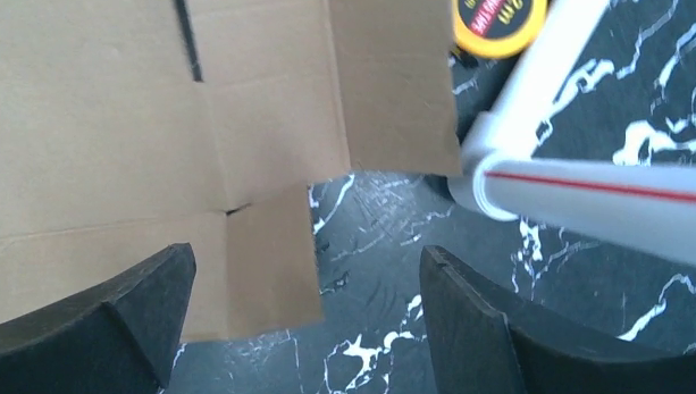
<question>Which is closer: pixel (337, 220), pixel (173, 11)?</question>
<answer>pixel (173, 11)</answer>
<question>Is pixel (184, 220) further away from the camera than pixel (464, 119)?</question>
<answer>no</answer>
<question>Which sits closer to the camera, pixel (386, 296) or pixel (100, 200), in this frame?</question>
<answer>pixel (100, 200)</answer>
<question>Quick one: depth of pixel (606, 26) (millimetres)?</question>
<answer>283</answer>
